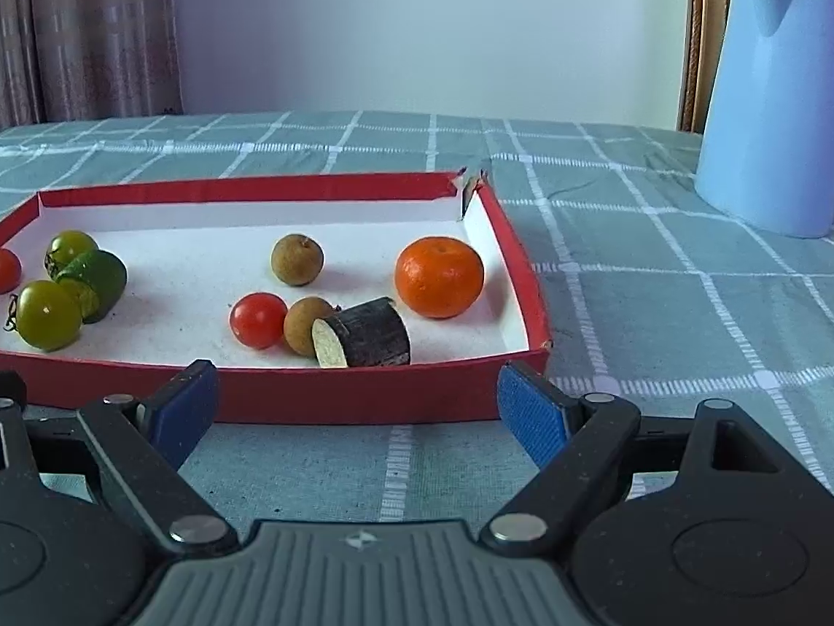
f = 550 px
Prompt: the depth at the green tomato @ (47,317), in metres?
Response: The camera is separated from the green tomato @ (47,317) by 0.234 m.

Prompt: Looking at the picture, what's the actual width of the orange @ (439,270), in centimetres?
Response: The estimated width of the orange @ (439,270) is 4.4 cm.

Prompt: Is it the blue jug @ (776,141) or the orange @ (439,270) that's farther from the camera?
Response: Between the blue jug @ (776,141) and the orange @ (439,270), the more distant from the lens is the blue jug.

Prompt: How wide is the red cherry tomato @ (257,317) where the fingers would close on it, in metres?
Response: The red cherry tomato @ (257,317) is approximately 0.026 m in width.

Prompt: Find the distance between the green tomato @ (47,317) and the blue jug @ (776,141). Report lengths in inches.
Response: The direct distance between the green tomato @ (47,317) and the blue jug @ (776,141) works out to 20.5 in.

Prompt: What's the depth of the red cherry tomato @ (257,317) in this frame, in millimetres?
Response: The red cherry tomato @ (257,317) appears at a camera distance of 247 mm.

